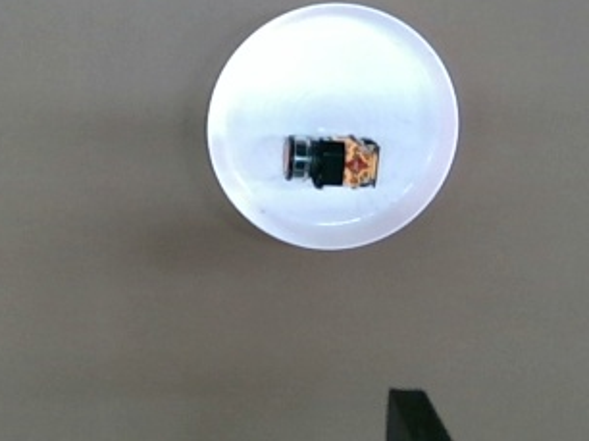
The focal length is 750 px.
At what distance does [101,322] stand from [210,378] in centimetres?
10.1

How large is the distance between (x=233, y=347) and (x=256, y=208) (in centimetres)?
12.2

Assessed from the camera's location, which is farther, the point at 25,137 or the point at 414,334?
the point at 414,334

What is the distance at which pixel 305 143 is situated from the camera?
547 millimetres

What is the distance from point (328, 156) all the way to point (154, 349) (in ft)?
0.710

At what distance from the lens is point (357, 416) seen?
64.5 centimetres

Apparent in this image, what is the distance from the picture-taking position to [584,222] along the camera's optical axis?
1.997 ft

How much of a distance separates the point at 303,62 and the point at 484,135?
0.494ft

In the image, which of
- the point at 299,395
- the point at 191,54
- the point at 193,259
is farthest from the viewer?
the point at 299,395

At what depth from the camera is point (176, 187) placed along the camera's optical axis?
57.4cm

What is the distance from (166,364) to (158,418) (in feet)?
0.162

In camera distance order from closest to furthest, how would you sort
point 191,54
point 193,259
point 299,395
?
point 191,54 < point 193,259 < point 299,395

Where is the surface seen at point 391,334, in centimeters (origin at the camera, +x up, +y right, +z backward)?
(-9.0, 7.7, -62.5)

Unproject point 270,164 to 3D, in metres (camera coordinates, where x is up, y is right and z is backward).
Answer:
(0.043, -0.019, -0.570)

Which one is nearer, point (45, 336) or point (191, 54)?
point (191, 54)

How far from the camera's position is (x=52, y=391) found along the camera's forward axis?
24.31 inches

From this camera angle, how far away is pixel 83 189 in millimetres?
567

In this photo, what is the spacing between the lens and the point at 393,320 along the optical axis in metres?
0.622

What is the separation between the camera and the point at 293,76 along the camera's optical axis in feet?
1.805

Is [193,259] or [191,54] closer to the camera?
[191,54]

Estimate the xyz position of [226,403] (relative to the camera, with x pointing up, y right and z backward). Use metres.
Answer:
(-0.150, -0.058, -0.633)

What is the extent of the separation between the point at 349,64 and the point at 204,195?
149 millimetres

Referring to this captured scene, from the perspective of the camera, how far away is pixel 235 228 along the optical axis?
1.928ft
